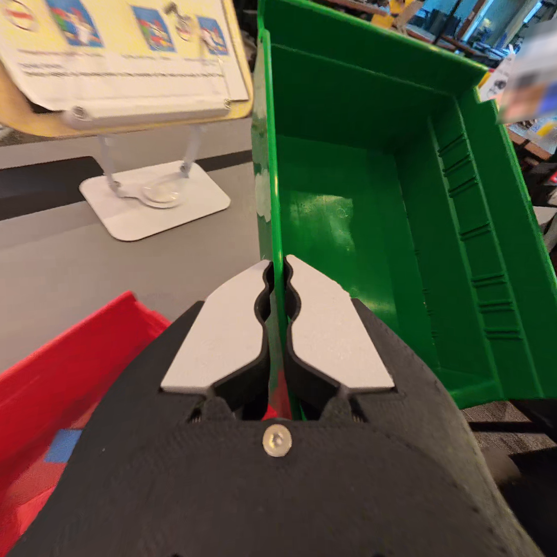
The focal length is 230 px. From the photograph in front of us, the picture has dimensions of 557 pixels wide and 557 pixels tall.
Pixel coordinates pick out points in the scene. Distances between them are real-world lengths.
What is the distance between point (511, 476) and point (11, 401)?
59.2cm

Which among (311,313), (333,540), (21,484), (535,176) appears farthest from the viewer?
(535,176)

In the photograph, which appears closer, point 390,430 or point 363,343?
point 390,430

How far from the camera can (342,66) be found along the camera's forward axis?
0.646ft

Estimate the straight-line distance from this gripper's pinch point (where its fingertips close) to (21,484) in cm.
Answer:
31.5

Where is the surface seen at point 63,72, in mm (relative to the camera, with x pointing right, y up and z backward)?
(-228, 219, -248)

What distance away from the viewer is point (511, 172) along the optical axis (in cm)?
18.9

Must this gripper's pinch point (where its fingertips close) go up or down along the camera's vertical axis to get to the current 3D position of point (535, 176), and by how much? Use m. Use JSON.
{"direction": "up", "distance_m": 0.686}

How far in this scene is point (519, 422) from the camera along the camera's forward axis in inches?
25.31

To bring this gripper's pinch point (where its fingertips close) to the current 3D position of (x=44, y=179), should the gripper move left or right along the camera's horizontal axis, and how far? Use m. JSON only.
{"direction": "left", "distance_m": 0.405}

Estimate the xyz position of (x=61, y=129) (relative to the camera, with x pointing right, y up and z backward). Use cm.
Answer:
(-23.7, 16.3, -25.6)

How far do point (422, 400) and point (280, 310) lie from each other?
0.070 m

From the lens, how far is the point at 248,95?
38.9cm

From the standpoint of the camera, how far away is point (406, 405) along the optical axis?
0.193 feet

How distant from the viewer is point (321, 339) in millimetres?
77

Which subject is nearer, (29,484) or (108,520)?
(108,520)

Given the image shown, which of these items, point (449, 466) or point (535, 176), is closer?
point (449, 466)

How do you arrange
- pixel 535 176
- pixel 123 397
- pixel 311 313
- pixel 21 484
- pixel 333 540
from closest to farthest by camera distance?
pixel 333 540, pixel 123 397, pixel 311 313, pixel 21 484, pixel 535 176

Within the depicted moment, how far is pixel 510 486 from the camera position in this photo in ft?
0.969

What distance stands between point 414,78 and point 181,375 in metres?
0.295

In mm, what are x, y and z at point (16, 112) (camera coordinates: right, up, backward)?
(-262, 166, -233)

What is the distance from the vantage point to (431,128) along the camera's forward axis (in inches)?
9.60

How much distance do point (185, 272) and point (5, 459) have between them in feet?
0.856

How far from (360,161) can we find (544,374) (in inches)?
9.66

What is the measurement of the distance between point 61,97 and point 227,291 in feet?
1.063

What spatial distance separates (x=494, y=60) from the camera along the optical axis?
14.672 ft

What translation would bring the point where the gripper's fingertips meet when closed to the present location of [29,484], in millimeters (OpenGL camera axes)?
(-229, -199, -72)
